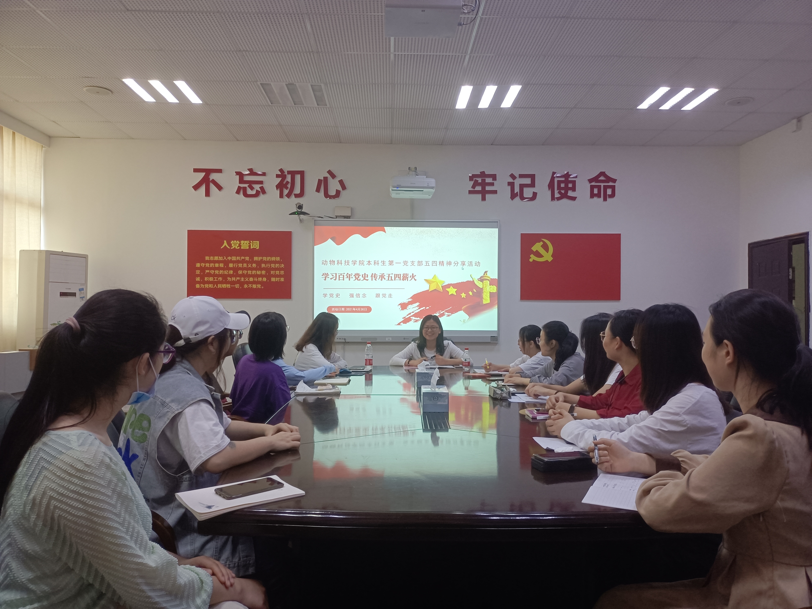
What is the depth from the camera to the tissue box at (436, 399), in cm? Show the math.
Edge pixels: (421, 399), (448, 399)
True span across the view ≈ 13.7 cm
Apparent span = 448 − 421 = 27 px
Focal length ≈ 590 px
Depth = focal length × true span / apparent span = 590 × 13.7 / 27 = 299.4 cm
